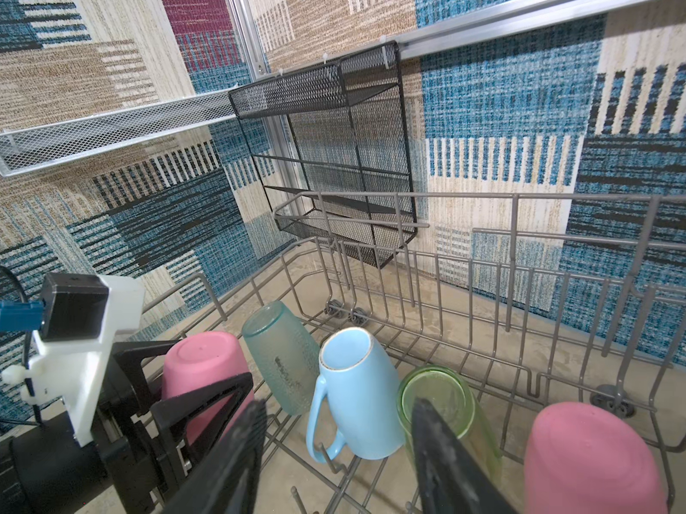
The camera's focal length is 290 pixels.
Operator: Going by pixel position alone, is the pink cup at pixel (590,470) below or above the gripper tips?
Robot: below
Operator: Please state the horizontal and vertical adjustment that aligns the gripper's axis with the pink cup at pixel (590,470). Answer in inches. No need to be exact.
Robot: right 6; down 4
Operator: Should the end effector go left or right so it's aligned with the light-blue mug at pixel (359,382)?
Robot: right
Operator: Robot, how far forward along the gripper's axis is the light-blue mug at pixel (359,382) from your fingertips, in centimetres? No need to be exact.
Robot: 12
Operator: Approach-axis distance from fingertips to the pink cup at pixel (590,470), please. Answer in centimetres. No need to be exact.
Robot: 3
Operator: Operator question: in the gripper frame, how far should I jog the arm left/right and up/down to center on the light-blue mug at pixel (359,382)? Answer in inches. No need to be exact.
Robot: right 1; down 5
